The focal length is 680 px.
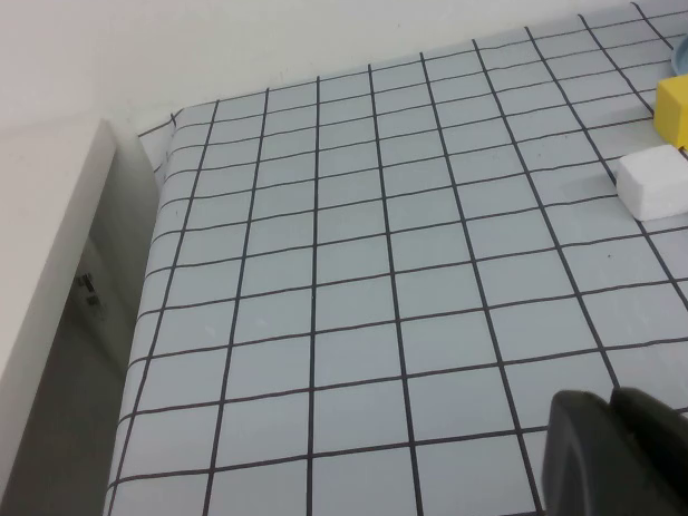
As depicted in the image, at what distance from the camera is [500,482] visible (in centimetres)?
28.0

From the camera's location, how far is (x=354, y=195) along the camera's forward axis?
0.459 meters

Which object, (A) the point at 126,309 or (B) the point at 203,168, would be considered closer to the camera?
(B) the point at 203,168

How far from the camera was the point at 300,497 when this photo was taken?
290 mm

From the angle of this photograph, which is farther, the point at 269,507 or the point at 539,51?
the point at 539,51

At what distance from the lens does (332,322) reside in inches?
14.48

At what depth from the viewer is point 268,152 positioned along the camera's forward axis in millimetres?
526

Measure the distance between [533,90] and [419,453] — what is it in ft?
1.090

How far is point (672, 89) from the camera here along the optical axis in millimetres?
426

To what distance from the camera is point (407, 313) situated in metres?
0.363

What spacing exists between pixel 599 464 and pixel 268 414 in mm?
255

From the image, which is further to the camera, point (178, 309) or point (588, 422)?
point (178, 309)

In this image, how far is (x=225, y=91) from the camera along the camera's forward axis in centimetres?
61.1

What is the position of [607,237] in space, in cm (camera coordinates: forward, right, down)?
(38.1, 14.6, -1.1)

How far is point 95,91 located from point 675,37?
19.09 inches

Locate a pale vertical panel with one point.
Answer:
[38, 283]

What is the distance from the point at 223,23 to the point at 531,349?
39.4 centimetres

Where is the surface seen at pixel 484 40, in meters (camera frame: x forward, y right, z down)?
(0.609, 0.125, -0.193)
